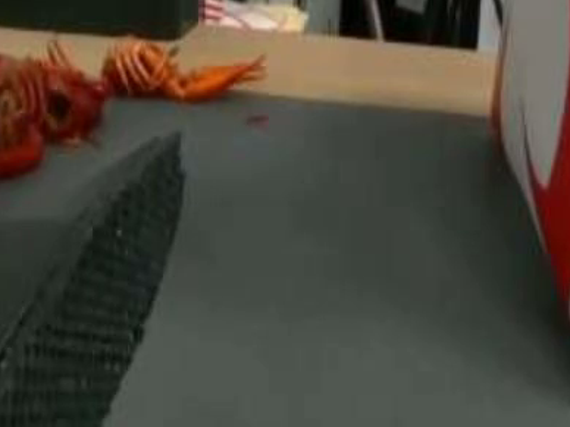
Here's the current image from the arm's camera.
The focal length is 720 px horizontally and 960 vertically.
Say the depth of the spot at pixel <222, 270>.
32.9 cm

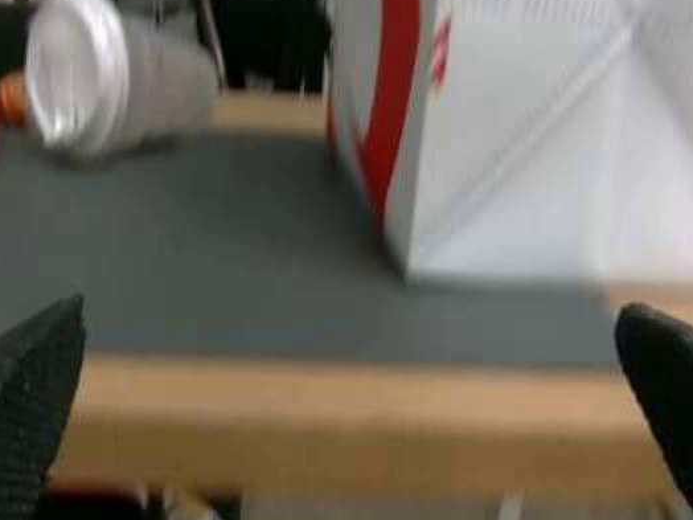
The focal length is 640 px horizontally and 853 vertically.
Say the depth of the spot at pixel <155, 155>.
46.9 cm

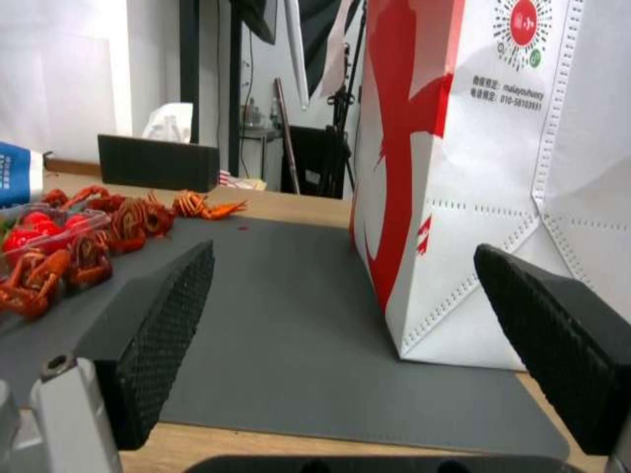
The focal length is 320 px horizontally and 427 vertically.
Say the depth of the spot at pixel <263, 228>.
50.4 cm

